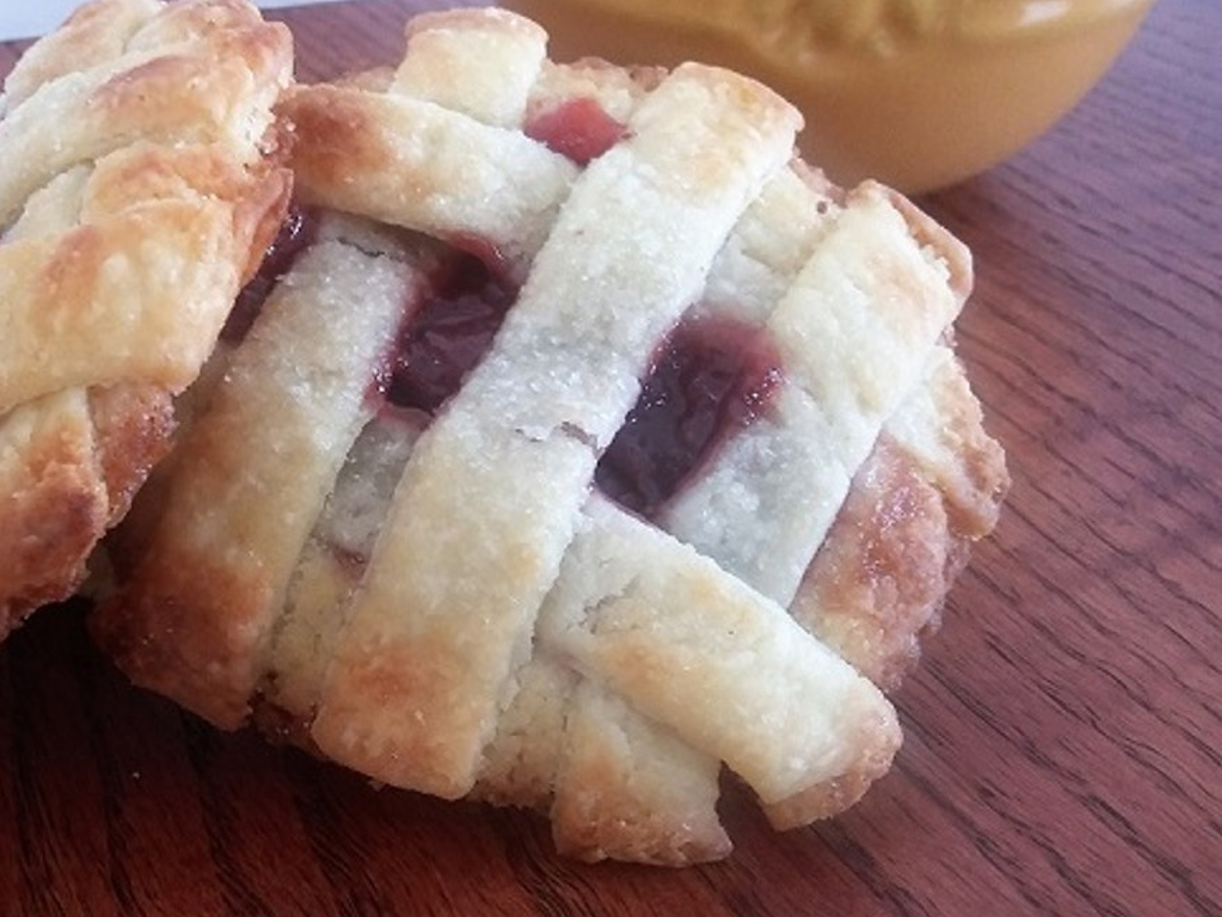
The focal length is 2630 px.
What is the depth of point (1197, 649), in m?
0.301
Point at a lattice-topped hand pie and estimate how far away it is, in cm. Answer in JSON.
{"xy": [568, 450], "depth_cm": 26.3}
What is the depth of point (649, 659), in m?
0.260
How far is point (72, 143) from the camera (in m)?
0.273
